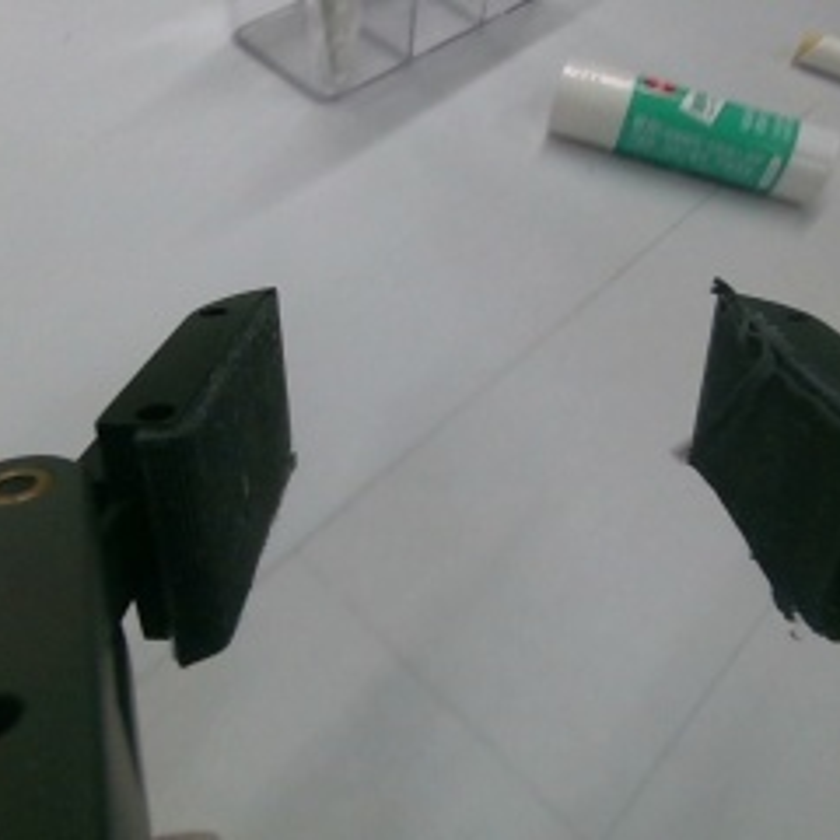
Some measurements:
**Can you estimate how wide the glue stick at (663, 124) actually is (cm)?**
about 2.5 centimetres

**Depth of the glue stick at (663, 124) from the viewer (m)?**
about 0.255 metres

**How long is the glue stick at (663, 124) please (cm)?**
about 9.4 centimetres

